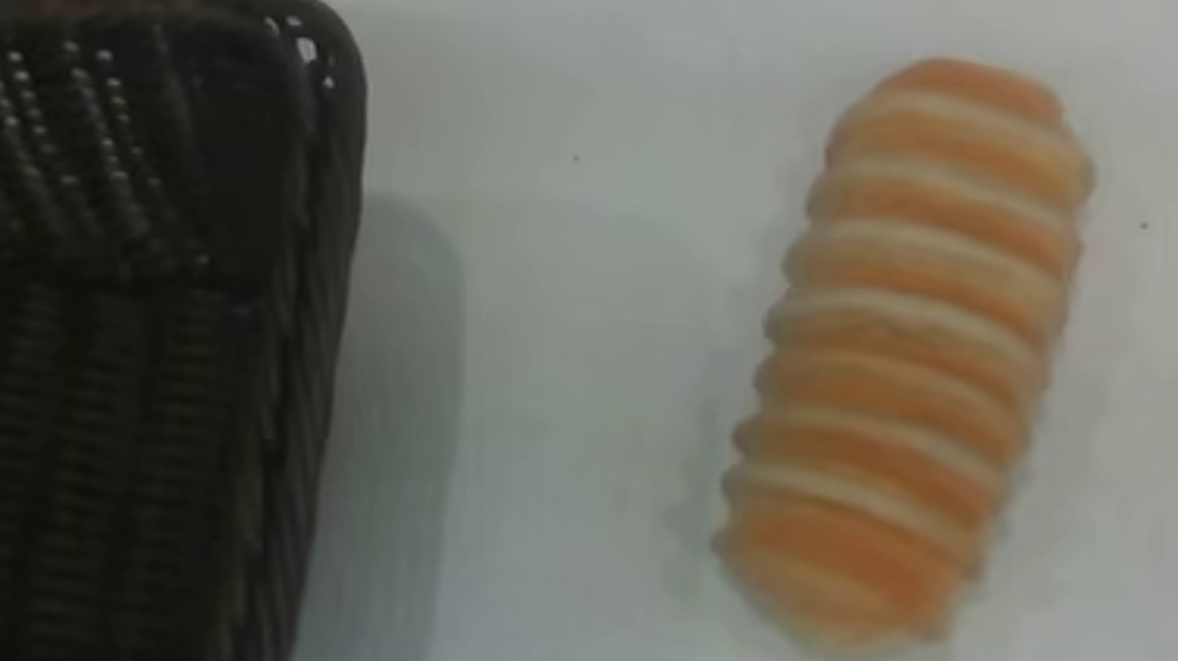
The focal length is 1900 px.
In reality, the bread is 0.062 meters wide.
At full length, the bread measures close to 0.144 meters.
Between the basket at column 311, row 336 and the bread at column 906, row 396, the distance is 0.129 meters.
